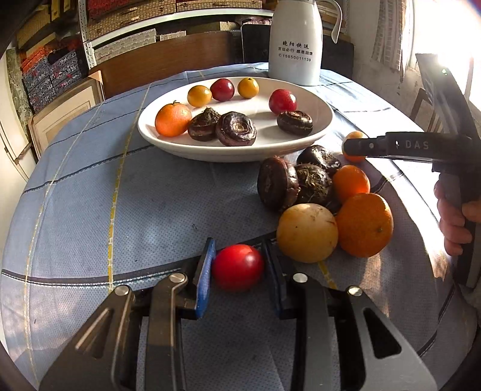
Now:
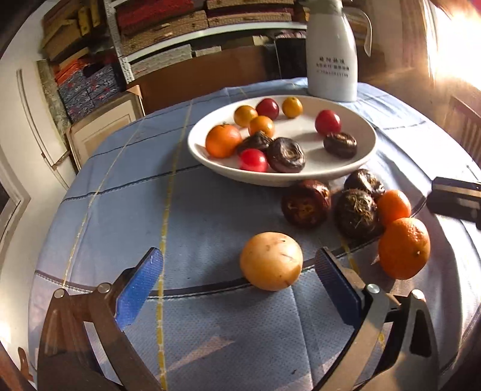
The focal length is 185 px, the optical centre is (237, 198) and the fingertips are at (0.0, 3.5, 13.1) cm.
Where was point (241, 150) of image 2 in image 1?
[190, 127]
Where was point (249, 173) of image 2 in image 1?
[194, 147]
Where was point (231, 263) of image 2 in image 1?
[178, 243]
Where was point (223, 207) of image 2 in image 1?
[171, 185]
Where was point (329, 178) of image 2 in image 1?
[280, 153]
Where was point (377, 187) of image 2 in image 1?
[332, 163]
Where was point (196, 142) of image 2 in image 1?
[147, 122]
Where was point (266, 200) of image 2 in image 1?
[215, 177]
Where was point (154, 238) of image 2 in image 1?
[103, 222]
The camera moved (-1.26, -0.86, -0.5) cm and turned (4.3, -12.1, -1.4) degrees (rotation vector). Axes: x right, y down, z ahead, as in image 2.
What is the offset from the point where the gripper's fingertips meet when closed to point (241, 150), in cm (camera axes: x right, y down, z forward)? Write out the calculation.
Same point in image 1: (190, 127)
Lens distortion: small
With the camera's turn undone = (190, 127) rotated by (-4.3, 12.1, 1.4) degrees = (232, 144)
Parallax in x = 232 - 241 = -9 px, too small to triangulate
Depth ≈ 20.1 cm
Right of the camera = (x - centre x) × depth / focal length = (241 - 237) × 20.1 / 185 = 0.4 cm
Down from the camera = (y - centre y) × depth / focal length = (150 - 198) × 20.1 / 185 = -5.2 cm
From the fingertips = (right, down, depth) - fingertips = (0.4, -5.2, 20.1) - (0.0, 3.5, 13.1) = (0.4, -8.7, 7.0) cm
Between the fingers? no
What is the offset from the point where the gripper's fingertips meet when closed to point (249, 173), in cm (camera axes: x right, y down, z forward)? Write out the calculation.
Same point in image 1: (194, 147)
Lens distortion: too large to triangulate
Depth ≈ 15.1 cm
Right of the camera = (x - centre x) × depth / focal length = (249 - 237) × 15.1 / 185 = 1.0 cm
Down from the camera = (y - centre y) × depth / focal length = (173 - 198) × 15.1 / 185 = -2.0 cm
From the fingertips = (right, down, depth) - fingertips = (1.0, -2.0, 15.1) - (0.0, 3.5, 13.1) = (1.0, -5.5, 2.0) cm
Between the fingers? no
